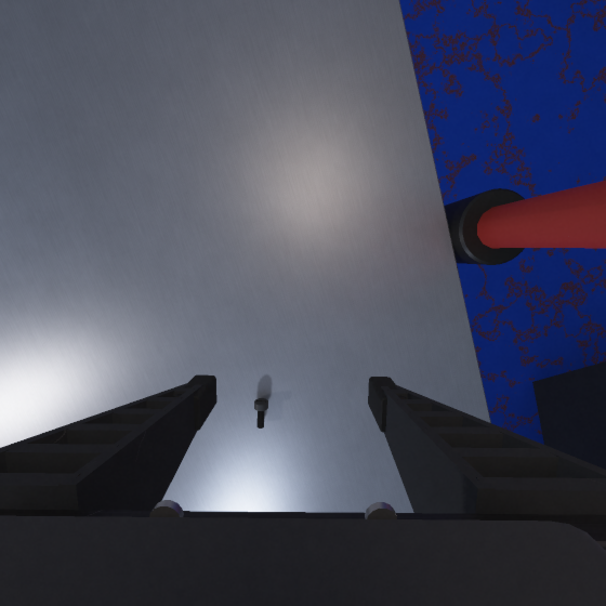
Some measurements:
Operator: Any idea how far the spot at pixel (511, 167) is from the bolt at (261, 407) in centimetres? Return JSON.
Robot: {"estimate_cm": 124.7}
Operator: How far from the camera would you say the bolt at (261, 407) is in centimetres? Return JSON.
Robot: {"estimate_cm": 38.9}
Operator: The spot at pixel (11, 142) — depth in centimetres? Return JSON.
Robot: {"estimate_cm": 35.3}
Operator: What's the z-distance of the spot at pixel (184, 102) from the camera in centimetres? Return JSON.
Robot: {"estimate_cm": 34.6}
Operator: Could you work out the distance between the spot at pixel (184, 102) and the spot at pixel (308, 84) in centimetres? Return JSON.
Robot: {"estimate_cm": 14.8}
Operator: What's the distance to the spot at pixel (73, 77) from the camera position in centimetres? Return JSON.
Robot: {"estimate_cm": 34.1}
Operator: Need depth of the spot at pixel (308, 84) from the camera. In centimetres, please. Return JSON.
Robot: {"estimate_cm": 34.3}
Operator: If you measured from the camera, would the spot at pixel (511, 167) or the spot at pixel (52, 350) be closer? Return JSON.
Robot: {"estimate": "spot at pixel (52, 350)"}
